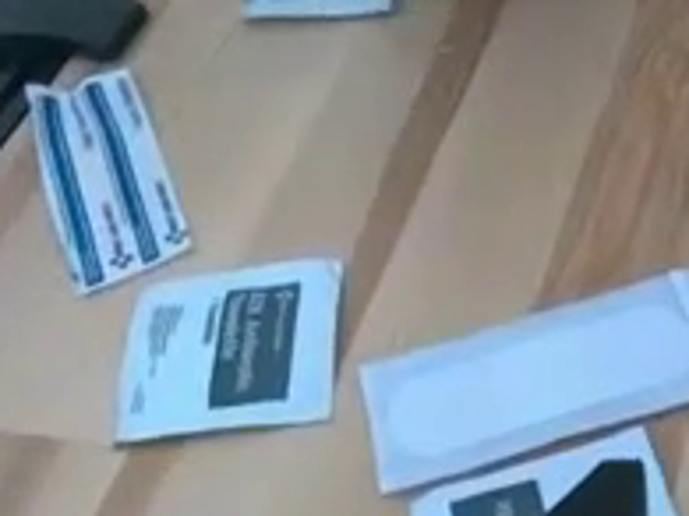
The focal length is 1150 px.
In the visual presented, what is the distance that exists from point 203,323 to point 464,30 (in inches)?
5.01

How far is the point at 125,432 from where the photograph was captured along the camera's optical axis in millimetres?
300

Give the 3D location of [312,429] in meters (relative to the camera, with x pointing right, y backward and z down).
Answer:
(-0.007, -0.283, 0.041)

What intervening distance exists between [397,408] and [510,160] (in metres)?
0.085

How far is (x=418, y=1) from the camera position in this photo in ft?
1.264

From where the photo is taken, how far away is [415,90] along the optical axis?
1.168 ft

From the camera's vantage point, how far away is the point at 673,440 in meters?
0.250

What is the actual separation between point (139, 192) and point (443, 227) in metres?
0.095

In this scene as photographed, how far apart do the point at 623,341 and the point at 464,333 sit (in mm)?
40

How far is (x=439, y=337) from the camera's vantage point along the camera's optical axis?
0.290 m

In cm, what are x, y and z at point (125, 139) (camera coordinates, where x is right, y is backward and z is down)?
(-6.3, -37.6, -3.5)

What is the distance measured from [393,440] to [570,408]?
0.042 meters

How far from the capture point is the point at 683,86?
325 millimetres

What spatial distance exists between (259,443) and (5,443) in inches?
2.60

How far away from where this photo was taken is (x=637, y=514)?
8.9 cm

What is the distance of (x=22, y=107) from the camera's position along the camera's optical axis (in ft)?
1.318

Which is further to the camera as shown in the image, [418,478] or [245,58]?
[245,58]

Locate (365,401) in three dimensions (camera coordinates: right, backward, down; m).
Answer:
(0.006, -0.284, 0.035)

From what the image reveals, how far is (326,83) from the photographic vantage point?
0.370 metres
